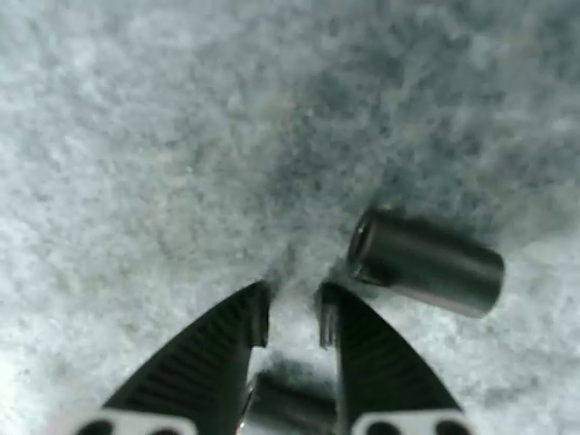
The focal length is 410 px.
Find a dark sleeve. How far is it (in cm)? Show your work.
Location: (426, 261)
Edges: (415, 299), (438, 225)
Span in the image = √((438 − 415)² + (299 − 225)²) = 77 px
True span ≈ 2.3 cm
Distance = focal length × true span ÷ span in the image = 410 × 2.3 ÷ 77 = 12.2 cm
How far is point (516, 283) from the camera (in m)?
0.129
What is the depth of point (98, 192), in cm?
13.2
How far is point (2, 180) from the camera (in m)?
0.134
